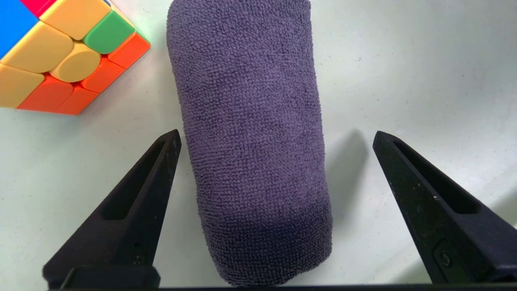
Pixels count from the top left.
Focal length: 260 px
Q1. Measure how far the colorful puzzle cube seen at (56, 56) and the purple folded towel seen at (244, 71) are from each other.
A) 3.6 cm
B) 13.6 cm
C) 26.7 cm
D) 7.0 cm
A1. D) 7.0 cm

